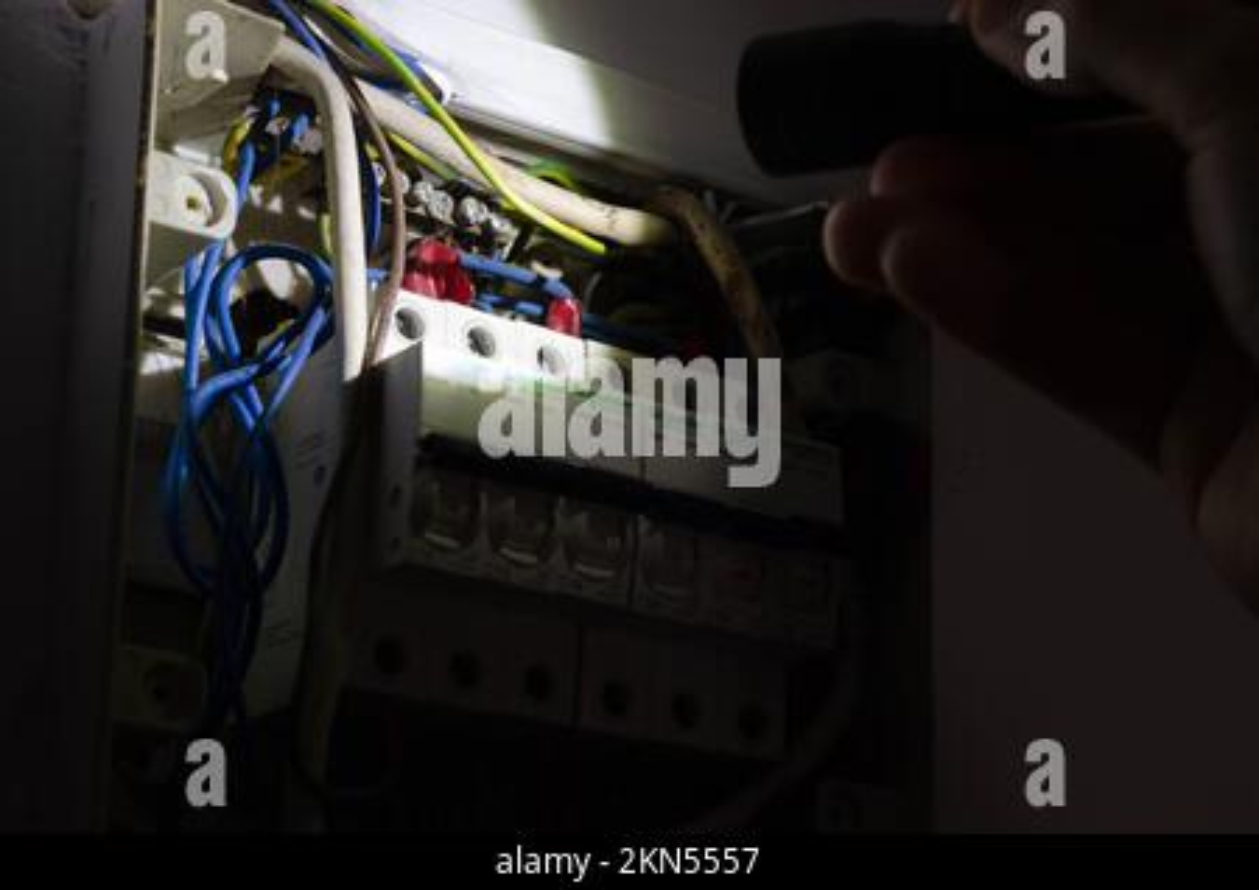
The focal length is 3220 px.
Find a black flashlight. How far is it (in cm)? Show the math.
Location: (882, 93)
Edges: (740, 99), (1128, 107)
Size in pixels = sqrt((1128 - 740)^2 + (107 - 99)^2) = 388 px
Physical size: about 7.7 cm
Depth = focal length * physical size / size in pixels = 3220 * 7.7 / 388 = 63.9 cm
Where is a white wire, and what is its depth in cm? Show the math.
Location: (339, 197)
Edges: (300, 46), (356, 379)
Size in pixels = sqrt((356 - 300)^2 + (379 - 46)^2) = 338 px
Physical size: about 8.5 cm
Depth = focal length * physical size / size in pixels = 3220 * 8.5 / 338 = 81.0 cm
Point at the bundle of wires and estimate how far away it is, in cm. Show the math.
Location: (253, 412)
Edges: (214, 731), (269, 99)
Size in pixels = sqrt((269 - 214)^2 + (731 - 99)^2) = 634 px
Physical size: about 15.9 cm
Depth = focal length * physical size / size in pixels = 3220 * 15.9 / 634 = 80.8 cm
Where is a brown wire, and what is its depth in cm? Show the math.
Location: (731, 284)
Edges: (678, 188), (804, 429)
Size in pixels = sqrt((804 - 678)^2 + (429 - 188)^2) = 272 px
Physical size: about 7.5 cm
Depth = focal length * physical size / size in pixels = 3220 * 7.5 / 272 = 88.8 cm
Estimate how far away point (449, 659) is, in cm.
80.8
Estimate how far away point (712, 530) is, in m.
0.841
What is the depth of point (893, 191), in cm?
62.7
